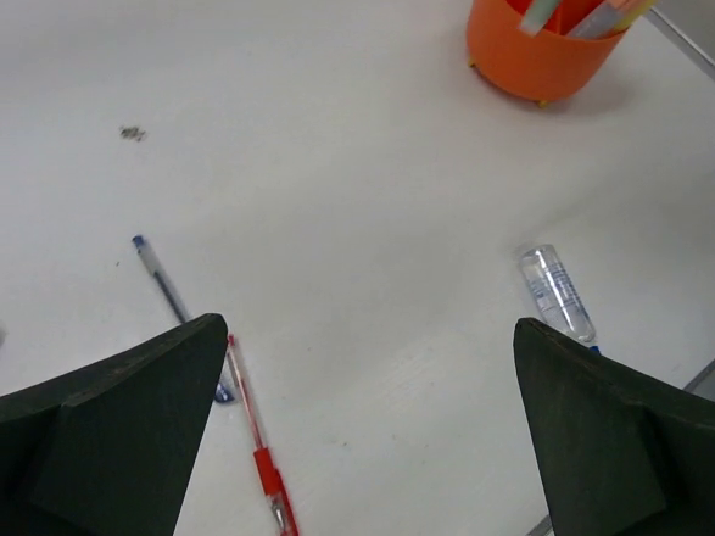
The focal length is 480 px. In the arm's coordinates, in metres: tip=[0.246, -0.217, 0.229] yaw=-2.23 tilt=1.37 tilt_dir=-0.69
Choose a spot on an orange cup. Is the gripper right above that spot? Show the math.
Orange cup: at (537, 56)
Going straight down, the gripper lands at: (323, 431)
Offset right in the image ≈ 0.166 m
Offset up in the image ≈ 0.321 m
Image right, in the arm's axes = (cos(yaw), sin(yaw)) = (cos(-2.23), sin(-2.23)) = (-0.612, -0.790)
Image up, in the arm's axes = (-sin(yaw), cos(yaw)) = (0.790, -0.612)
Move = offset right × image right + offset up × image up = 0.166 × (-0.612, -0.790) + 0.321 × (0.790, -0.612) = (0.152, -0.328) m
New position = tip + move = (0.246, -0.217) + (0.152, -0.328) = (0.398, -0.545) m
Distance to move = √(0.152² + (-0.328)²) = 0.362 m
Lined up (within 0.02 m)? 0.362 ≥ 0.02, so no
